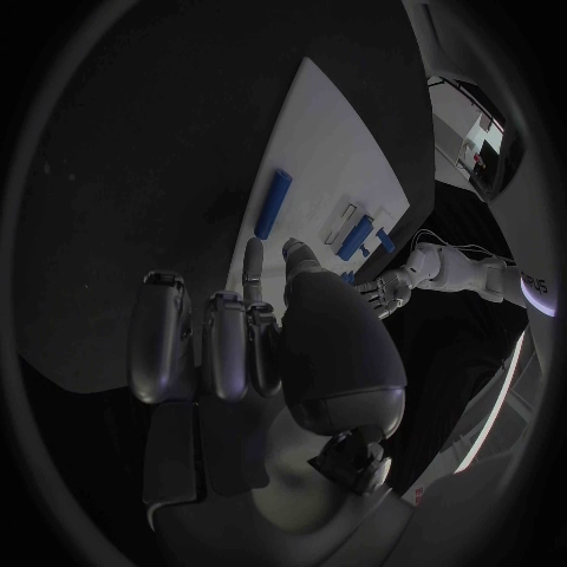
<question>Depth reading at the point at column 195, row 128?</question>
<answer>Along the camera's viewing axis, the point at column 195, row 128 is 2.7 in out.</answer>
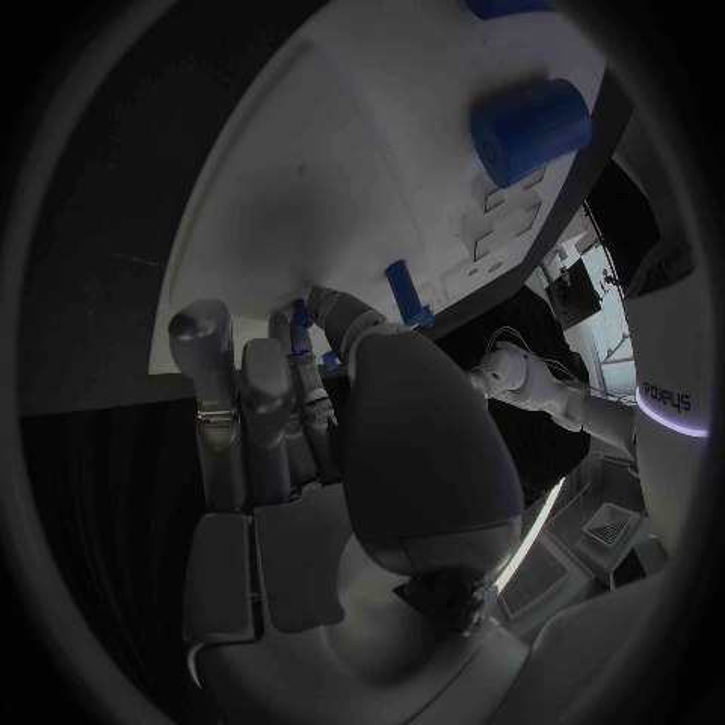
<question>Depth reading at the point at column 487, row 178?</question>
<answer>Along the camera's viewing axis, the point at column 487, row 178 is 3.8 in out.</answer>
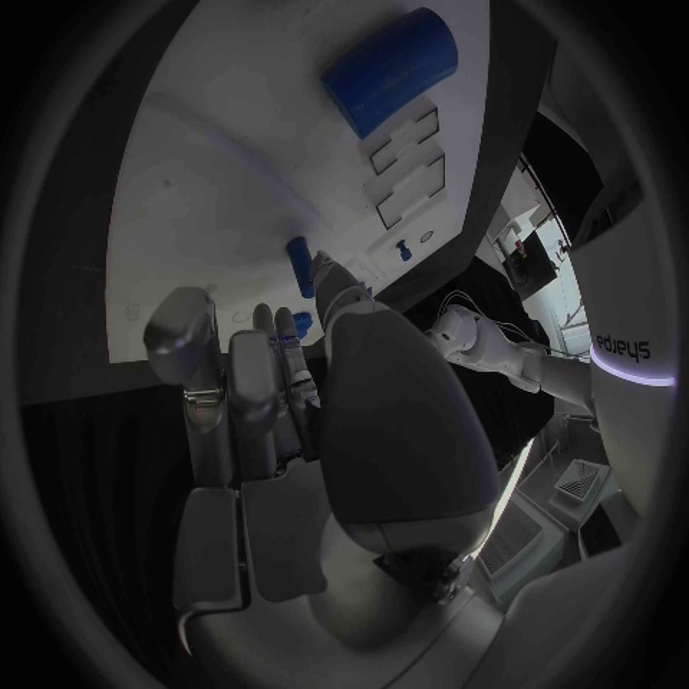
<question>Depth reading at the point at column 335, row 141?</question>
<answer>Along the camera's viewing axis, the point at column 335, row 141 is 3.7 in out.</answer>
